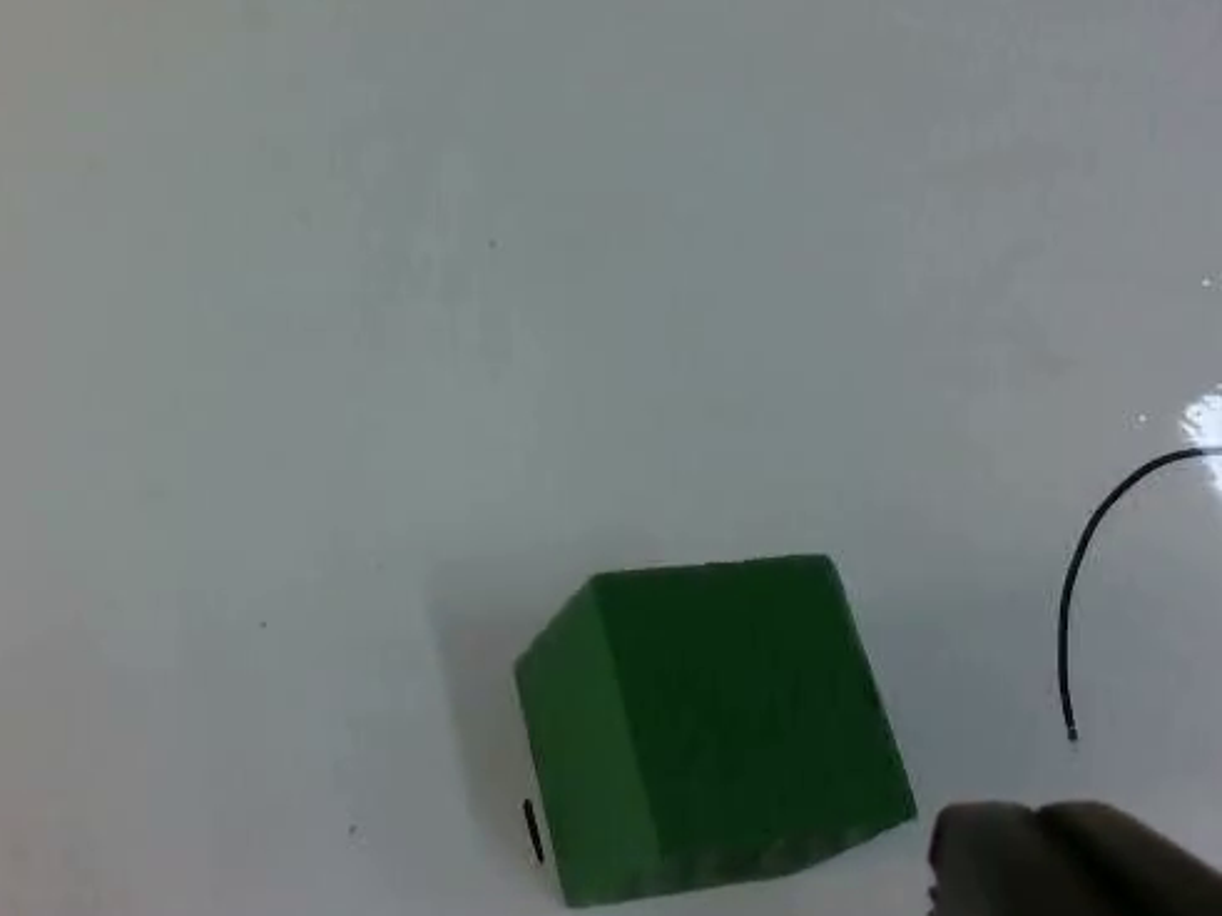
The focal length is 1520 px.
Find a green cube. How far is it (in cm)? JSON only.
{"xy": [713, 723], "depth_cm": 26.7}
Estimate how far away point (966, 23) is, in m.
0.454
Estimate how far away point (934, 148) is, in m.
0.425
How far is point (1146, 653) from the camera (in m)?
0.361
